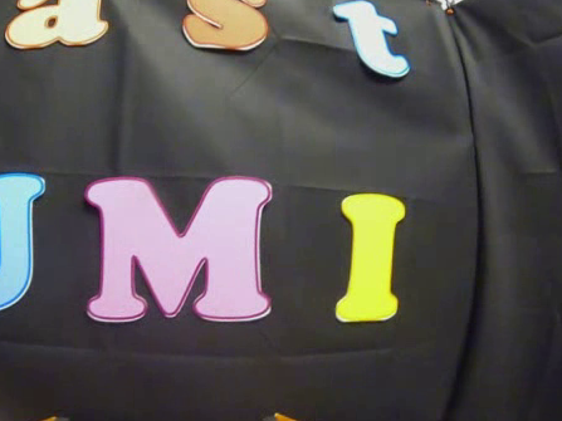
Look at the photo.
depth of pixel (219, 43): 0.865 metres
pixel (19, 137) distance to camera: 0.689 metres
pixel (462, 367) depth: 0.952 metres
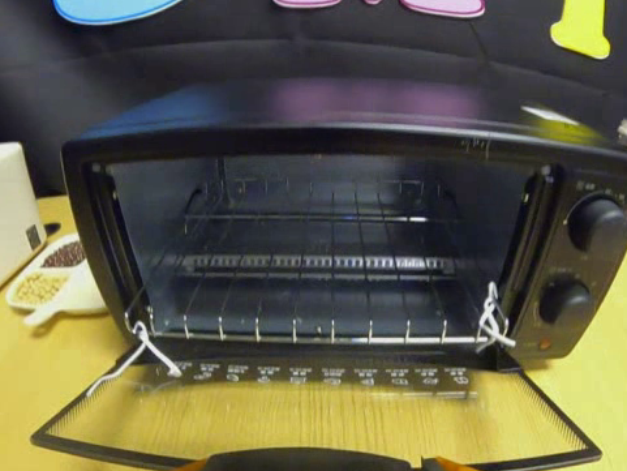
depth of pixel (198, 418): 0.258 metres
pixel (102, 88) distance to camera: 0.634 metres
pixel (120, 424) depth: 0.250 metres
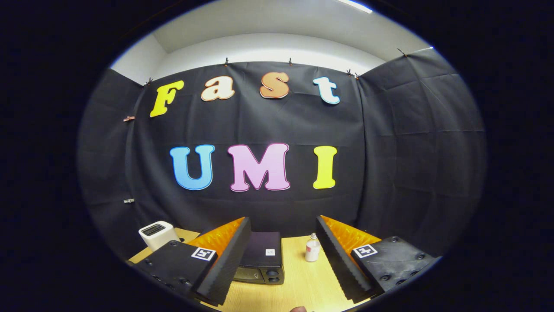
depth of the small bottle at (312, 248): 0.457 metres
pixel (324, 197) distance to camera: 0.896 metres
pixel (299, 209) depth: 0.867 metres
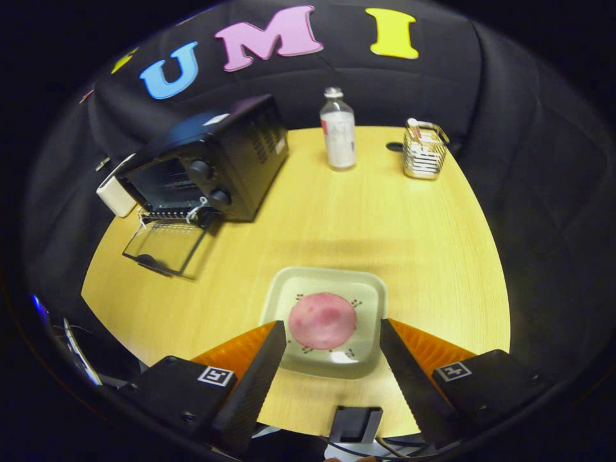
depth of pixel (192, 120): 0.325 metres
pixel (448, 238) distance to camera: 0.272 metres
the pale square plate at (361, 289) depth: 0.260 metres
